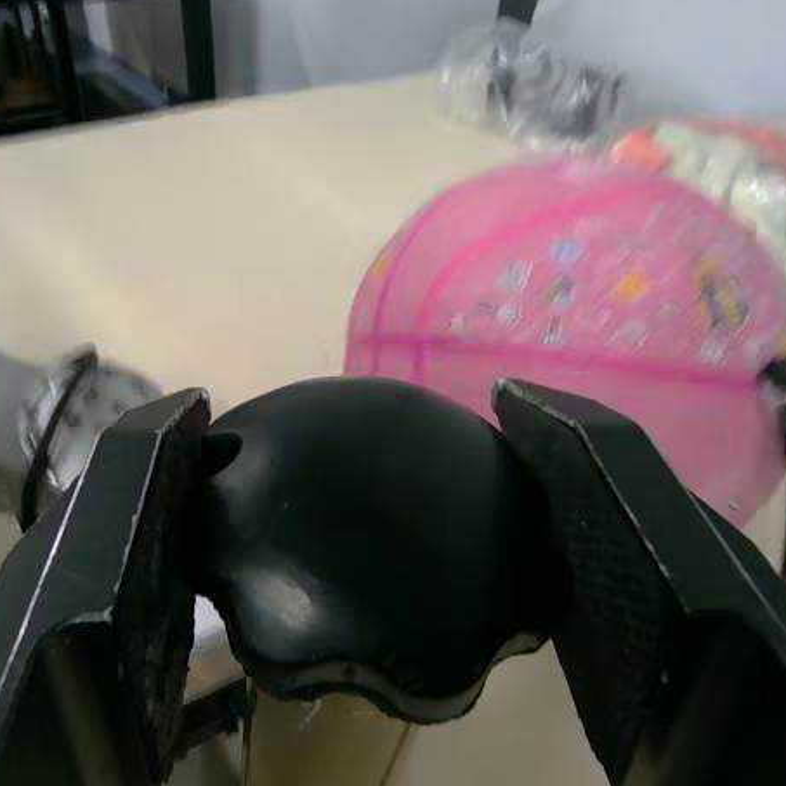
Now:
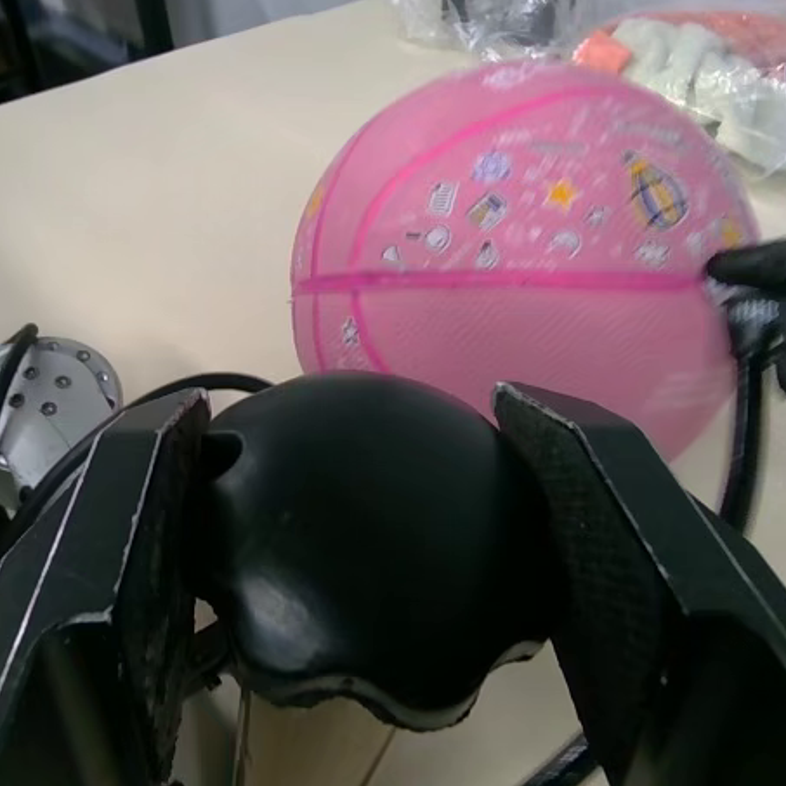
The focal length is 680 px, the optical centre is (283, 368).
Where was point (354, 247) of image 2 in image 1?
[422, 311]
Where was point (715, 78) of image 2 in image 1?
[752, 188]
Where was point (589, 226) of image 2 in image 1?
[656, 318]
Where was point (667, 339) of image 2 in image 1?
[722, 435]
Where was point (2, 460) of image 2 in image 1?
[51, 476]
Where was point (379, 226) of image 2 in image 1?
[448, 294]
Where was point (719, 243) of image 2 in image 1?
[776, 350]
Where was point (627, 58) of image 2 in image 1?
[666, 158]
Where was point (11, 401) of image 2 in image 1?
[67, 420]
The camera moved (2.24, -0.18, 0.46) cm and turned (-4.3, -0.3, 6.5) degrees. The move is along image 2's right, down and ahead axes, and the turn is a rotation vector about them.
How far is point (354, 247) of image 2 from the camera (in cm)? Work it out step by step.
Same point in image 1: (422, 311)
Lens distortion: small
Corrected for the turn = (422, 311) rotated by (4.3, 0.3, -6.5) degrees = (417, 243)
Disparity in x = 417 - 354 = 63 px
Pixels from centre = 417 - 283 = 134 px
Depth = (focal length × move right - pixels from centre × move ahead) / disparity = (680 × 2.24 - 134 × 0.46) / 63 = (1523.2 - 61.64) / 63 = 1461.56 / 63 = 23.2 cm
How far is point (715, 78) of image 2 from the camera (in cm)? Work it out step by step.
Same point in image 1: (752, 188)
Lens distortion: too large to triangulate
Depth by eye ≈ 47.0 cm
